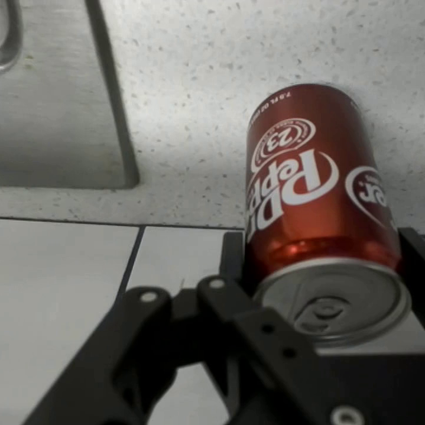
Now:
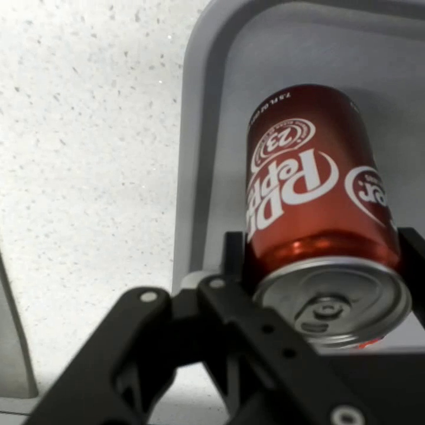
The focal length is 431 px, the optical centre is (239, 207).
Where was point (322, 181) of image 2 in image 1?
moved
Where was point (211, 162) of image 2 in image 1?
out of view
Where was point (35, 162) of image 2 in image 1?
out of view
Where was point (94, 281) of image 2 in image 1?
out of view
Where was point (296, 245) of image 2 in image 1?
moved
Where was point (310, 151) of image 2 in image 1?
moved
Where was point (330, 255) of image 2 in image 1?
moved
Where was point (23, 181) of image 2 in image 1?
out of view
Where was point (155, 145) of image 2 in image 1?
out of view
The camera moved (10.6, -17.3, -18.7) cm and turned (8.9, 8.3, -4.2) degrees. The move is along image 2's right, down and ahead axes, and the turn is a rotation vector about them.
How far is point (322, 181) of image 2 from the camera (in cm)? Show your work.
Same point in image 1: it moved, so can't triangulate
Depth by eye ≈ 15.0 cm
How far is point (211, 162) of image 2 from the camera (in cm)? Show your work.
Same point in image 1: out of view, so can't triangulate
Depth by eye ≈ 26.2 cm
